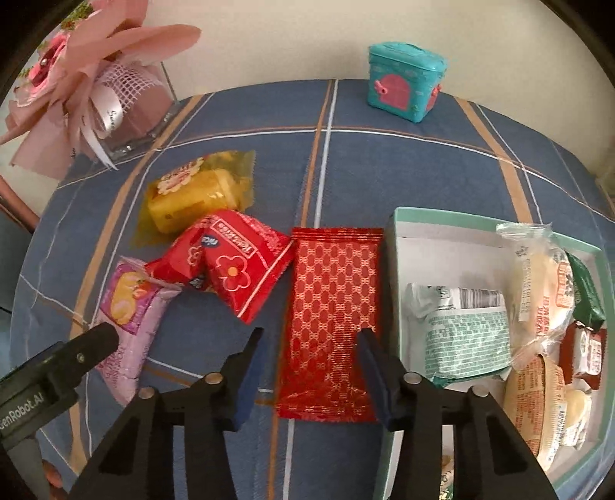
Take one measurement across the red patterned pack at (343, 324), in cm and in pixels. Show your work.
Real size ~ 5.2 cm
Endpoints: (287, 321), (376, 326)
Size in pixels = sqrt((376 - 287)**2 + (326 - 321)**2) = 89 px
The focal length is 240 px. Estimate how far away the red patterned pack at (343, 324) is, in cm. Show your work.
Distance = focal length * real size / size in pixels = 240 * 5.2 / 89 = 14.0 cm
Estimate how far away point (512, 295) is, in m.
0.13
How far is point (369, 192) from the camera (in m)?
0.17
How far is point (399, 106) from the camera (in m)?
0.21
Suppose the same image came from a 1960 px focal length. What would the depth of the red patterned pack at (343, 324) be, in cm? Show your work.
Distance = focal length * real size / size in pixels = 1960 * 5.2 / 89 = 114.5 cm
